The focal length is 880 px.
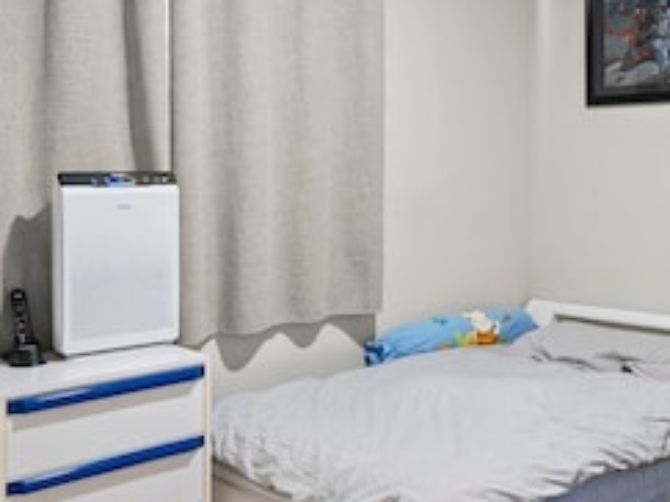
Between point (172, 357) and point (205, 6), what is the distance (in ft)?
4.10

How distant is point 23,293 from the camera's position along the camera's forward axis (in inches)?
116

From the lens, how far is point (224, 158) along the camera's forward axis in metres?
3.34

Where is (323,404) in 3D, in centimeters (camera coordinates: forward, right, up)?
(311, -2, -51)

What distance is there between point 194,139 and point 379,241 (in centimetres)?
97

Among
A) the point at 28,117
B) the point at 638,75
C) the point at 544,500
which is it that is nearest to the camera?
the point at 544,500

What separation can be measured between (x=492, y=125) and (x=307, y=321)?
4.71ft

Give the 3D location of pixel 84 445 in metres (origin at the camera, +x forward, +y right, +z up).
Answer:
(2.67, -0.66, -0.52)

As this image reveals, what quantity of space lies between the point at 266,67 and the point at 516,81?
5.11ft

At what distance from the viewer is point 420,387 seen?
10.5 feet

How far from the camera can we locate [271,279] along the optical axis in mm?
3462

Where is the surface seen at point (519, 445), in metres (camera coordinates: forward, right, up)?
(2.58, 0.55, -0.57)

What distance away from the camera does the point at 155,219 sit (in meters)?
2.98

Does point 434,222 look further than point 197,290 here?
Yes

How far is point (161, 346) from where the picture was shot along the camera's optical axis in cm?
306

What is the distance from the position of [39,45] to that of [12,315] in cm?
84

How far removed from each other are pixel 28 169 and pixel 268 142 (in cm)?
84

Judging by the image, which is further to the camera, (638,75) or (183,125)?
(638,75)

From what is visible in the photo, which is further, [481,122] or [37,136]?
[481,122]

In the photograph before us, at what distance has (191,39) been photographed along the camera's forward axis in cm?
317

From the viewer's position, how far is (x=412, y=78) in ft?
13.0

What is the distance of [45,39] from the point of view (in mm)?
2973

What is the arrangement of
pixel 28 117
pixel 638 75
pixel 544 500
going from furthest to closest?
pixel 638 75, pixel 28 117, pixel 544 500
